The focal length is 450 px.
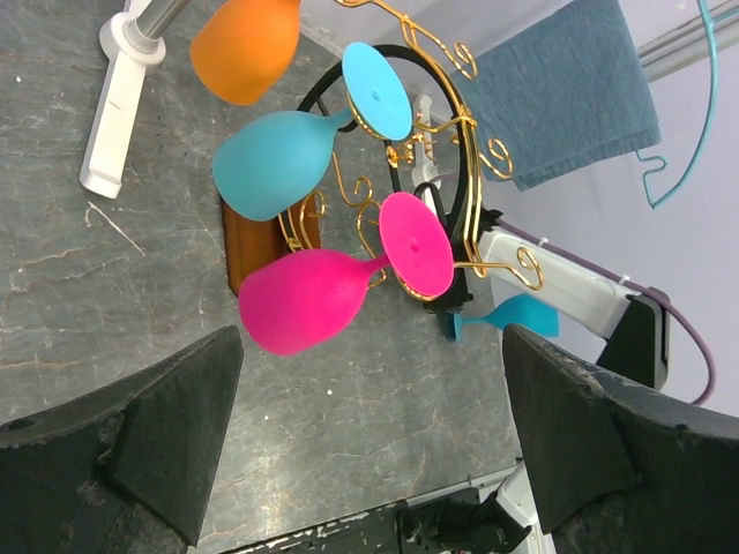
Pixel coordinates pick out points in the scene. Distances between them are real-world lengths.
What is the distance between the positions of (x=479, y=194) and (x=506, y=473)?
636mm

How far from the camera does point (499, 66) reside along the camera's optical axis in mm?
619

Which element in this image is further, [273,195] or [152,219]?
[152,219]

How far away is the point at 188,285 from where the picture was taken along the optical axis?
475 millimetres

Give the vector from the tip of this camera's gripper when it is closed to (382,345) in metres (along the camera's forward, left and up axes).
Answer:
(0.521, -0.012, -0.084)

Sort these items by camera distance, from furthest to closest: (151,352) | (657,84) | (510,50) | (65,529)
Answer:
(657,84) > (510,50) > (151,352) > (65,529)

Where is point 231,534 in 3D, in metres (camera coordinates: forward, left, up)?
(0.446, 0.145, -0.259)

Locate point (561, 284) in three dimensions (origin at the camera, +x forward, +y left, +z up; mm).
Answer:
(495, -204, -9)

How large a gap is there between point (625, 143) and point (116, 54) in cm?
60.6

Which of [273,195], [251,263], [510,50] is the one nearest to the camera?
[273,195]

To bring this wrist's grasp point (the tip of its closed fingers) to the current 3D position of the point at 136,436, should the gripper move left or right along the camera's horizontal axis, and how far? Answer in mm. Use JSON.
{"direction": "left", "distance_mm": 43}

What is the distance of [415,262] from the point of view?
30.0cm

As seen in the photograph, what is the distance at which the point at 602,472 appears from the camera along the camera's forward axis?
8.3 cm

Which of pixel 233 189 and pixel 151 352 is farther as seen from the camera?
pixel 151 352

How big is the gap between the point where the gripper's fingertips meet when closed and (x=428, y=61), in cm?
34.0

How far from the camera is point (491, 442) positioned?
81.8 cm

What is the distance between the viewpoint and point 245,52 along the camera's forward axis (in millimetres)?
409

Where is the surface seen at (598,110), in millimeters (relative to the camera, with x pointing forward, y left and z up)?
(582, -290, 216)

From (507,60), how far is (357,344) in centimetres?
44.2

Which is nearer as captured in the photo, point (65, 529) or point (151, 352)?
point (65, 529)

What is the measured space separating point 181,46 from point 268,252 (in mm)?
269

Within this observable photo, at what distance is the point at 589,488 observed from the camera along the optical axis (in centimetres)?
8.8

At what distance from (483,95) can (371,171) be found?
0.21m

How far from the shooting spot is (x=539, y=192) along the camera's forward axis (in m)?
0.96

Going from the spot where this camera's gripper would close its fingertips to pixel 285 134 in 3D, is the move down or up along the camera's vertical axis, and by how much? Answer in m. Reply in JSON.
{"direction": "up", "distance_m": 0.133}

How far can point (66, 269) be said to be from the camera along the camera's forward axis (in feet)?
1.30

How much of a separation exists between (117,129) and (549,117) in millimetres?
526
